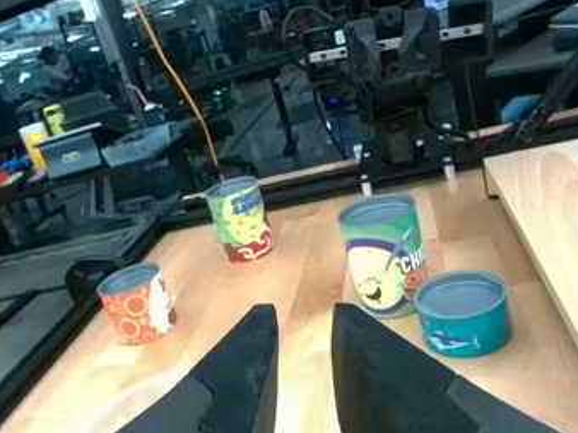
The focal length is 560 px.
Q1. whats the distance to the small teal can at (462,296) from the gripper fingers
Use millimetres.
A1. 328

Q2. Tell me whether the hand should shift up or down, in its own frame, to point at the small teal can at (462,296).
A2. down

